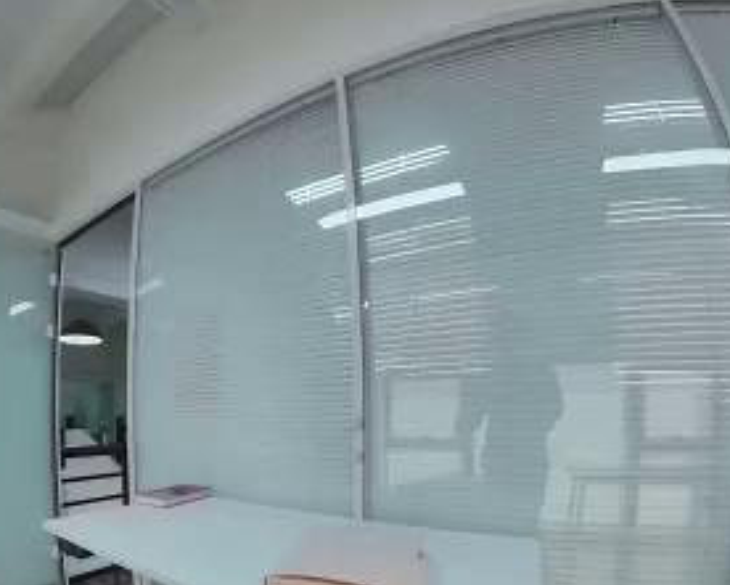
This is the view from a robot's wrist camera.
How far away from the viewer does the spot at (596, 382) sit? Use cm. No need to be exact.
=> around 95 centimeters
The spot at (437, 414) or the spot at (294, 231), farther from camera?
=> the spot at (294, 231)
In the actual world, the spot at (596, 382) is how far from the spot at (294, 231)? Use cm. No need to be exact.
=> around 103 centimeters
How far is it from the spot at (437, 414) over to the spot at (194, 281)? Use cm. No need to be exact.
=> around 109 centimeters
How distant is the spot at (27, 223) from the spot at (593, 501)? Use cm. No need to be exact.
=> around 316 centimeters
Along the viewing direction, how far away is the spot at (170, 218)? Use cm. No need to be exact.
=> around 172 centimeters
Say which is nearer to the lens: the spot at (593, 501) or the spot at (27, 223).
=> the spot at (593, 501)
